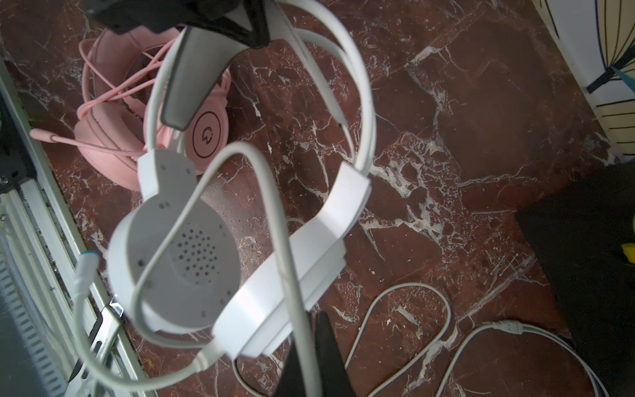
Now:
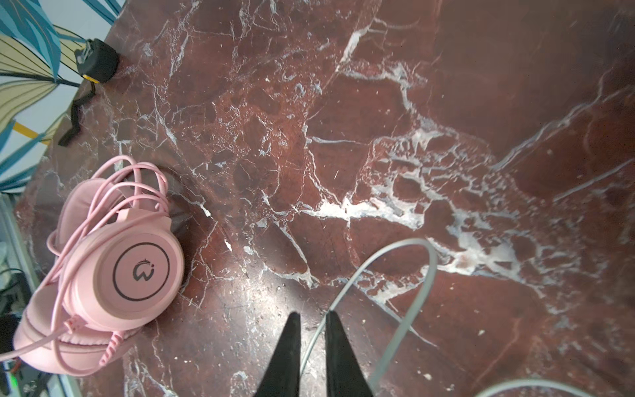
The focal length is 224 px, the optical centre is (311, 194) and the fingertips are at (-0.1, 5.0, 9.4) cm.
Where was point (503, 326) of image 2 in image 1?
[420, 260]
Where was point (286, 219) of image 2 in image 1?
[325, 152]
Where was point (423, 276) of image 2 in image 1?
[395, 223]
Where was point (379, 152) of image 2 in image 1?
[404, 141]
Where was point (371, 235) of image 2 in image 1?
[377, 189]
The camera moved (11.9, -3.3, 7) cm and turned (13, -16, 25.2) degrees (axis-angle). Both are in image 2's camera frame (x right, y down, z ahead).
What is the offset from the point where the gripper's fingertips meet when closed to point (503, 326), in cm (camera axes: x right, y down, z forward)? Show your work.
Same point in image 1: (420, 260)
Lens distortion: small
Without the rotation = (420, 260) rotated by (-13, 16, -25.2) degrees = (564, 253)
Disparity in y = 253 − 326 = -73 px
Pixels from centre = 253 − 194 = 59 px
Depth = (focal length × move down − pixels from centre × move ahead) / disparity = (224 × (-3.3) − 59 × 7) / (-73) = (-739.2 − 413) / (-73) = -1152.2 / (-73) = 15.8 cm
Right of the camera ≈ 13.6 cm
Down from the camera ≈ 8.7 cm
From the fingertips = (right, down, depth) − fingertips = (13.6, 8.7, 15.8) − (-0.1, 5.0, 9.4) = (13.7, 3.7, 6.4) cm
Would the fingertips close on that exact spot? no
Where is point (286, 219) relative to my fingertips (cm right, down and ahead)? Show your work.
Same point in image 1: (325, 152)
Lens distortion: small
Without the rotation = (325, 152) rotated by (-13, 16, -25.2) degrees = (379, 185)
Disparity in x = 379 − 286 = 93 px
Pixels from centre = 379 − 311 = 68 px
Depth = (focal length × move right − pixels from centre × move ahead) / disparity = (224 × 11.9 − 68 × 7) / 93 = (2665.6 − 476) / 93 = 2189.6 / 93 = 23.5 cm
Right of the camera = (x − centre x) × depth / focal length = (286 − 311) × 23.5 / 224 = -2.6 cm
Down from the camera = (y − centre y) × depth / focal length = (219 − 194) × 23.5 / 224 = 2.6 cm
From the fingertips = (right, down, depth) − fingertips = (-2.6, 2.6, 23.5) − (-0.1, 5.0, 9.4) = (-2.5, -2.4, 14.1) cm
Would the fingertips close on that exact spot? no
